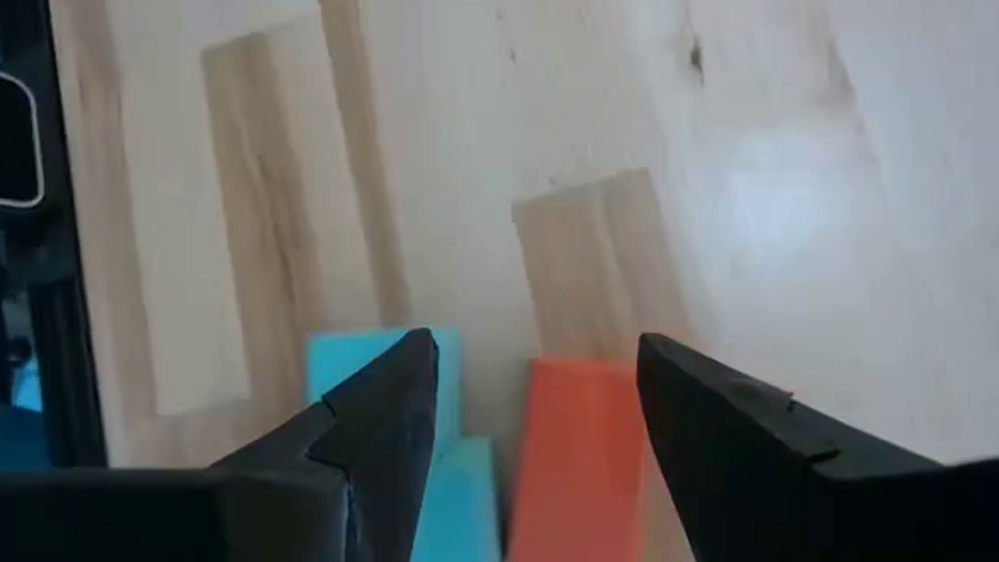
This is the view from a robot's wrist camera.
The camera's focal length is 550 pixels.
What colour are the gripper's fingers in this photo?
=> black
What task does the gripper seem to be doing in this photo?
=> picking up or placing blocks
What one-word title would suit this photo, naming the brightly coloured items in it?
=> Blocks
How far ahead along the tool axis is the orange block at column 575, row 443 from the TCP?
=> roughly 0.007 meters
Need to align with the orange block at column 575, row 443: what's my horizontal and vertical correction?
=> right: 0.009 meters, down: 0.028 meters
